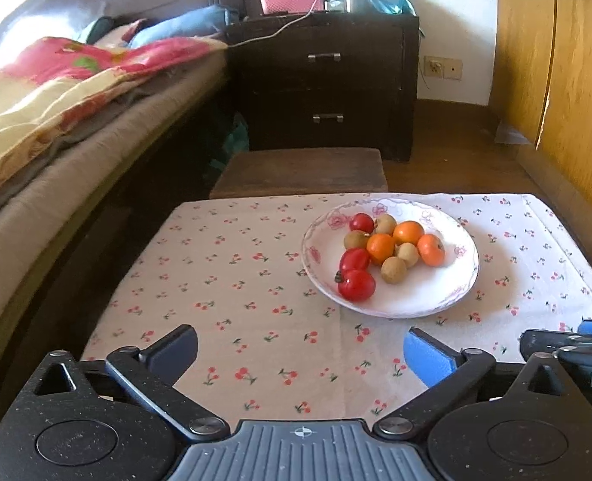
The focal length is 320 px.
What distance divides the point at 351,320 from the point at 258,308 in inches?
3.64

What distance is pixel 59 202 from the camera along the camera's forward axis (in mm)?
297

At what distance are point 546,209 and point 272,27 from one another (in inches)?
32.28

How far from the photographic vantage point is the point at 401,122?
94.9 centimetres

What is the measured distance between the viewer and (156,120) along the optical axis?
50.5 centimetres

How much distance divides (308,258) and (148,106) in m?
0.40

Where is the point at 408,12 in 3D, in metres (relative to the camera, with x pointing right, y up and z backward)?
(0.328, 0.687, -0.738)

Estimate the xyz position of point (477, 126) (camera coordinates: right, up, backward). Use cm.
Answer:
(82.1, 53.3, -123.9)

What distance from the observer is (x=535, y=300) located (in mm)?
273

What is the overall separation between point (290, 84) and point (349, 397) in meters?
0.90

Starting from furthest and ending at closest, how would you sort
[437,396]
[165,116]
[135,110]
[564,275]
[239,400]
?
[165,116], [135,110], [564,275], [239,400], [437,396]

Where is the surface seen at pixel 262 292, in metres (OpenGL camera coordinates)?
(-0.035, -0.054, -0.332)

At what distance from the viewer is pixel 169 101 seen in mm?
542

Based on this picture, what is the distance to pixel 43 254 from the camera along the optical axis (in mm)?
282

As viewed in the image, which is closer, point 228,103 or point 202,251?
point 202,251

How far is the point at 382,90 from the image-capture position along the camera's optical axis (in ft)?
2.91

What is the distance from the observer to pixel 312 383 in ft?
0.81

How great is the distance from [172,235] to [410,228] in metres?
0.31

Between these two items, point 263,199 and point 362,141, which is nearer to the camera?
point 263,199

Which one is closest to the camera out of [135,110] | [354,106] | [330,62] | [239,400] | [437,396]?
[437,396]

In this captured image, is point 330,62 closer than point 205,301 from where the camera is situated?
No

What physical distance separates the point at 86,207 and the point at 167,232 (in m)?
0.12

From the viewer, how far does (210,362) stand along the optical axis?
0.27m
